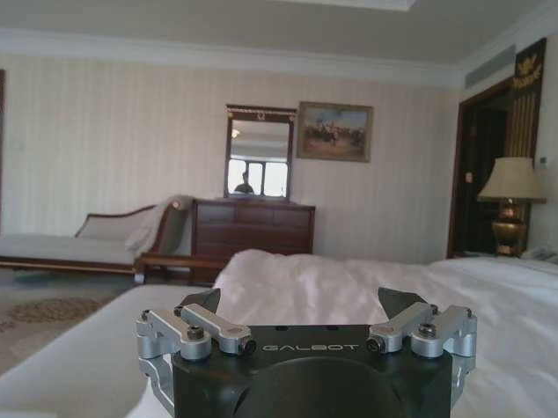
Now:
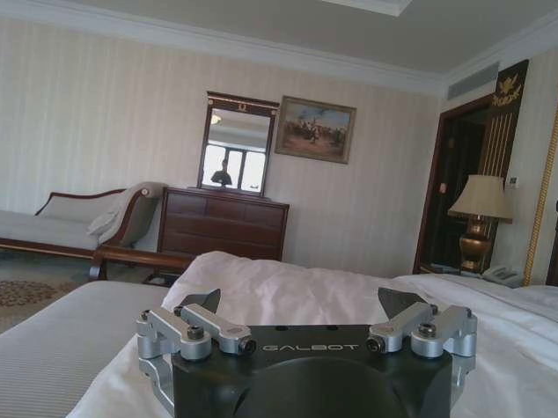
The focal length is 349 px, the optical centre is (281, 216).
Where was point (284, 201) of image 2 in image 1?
[310, 203]
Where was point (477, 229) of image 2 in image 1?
[510, 212]
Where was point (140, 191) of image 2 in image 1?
[171, 204]
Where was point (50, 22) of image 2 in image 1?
[78, 56]
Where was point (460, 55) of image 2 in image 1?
[474, 42]
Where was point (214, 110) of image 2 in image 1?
[234, 122]
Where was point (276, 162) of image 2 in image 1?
[298, 166]
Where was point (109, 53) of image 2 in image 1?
[132, 78]
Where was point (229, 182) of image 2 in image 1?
[252, 191]
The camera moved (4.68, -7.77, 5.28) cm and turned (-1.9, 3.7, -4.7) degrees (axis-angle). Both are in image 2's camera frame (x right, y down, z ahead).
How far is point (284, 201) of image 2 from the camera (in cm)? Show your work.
Same point in image 1: (310, 203)
Lens distortion: small
Corrected for the turn = (310, 203) rotated by (1.9, -3.7, 4.7) degrees = (289, 193)
Shift in y = 193 − 201 = -8 px, too small to triangulate
Estimated depth ≈ 376.3 cm
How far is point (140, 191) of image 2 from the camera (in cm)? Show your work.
Same point in image 1: (171, 204)
Lens distortion: small
Corrected for the turn = (171, 204) rotated by (1.9, -3.7, 4.7) degrees = (147, 182)
Shift in y = 182 − 191 = -9 px, too small to triangulate
Estimated depth ≈ 288.0 cm
